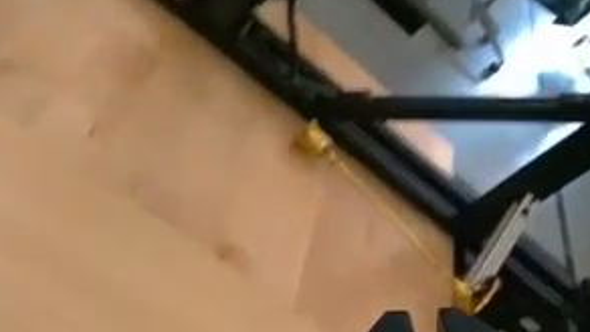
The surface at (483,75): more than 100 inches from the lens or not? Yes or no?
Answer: yes
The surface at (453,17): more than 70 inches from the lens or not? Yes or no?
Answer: no
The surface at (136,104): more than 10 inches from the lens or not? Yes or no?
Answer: yes
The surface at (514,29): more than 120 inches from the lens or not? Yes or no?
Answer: yes
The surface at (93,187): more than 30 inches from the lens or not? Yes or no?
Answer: no
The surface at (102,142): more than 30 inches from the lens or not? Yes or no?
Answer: no
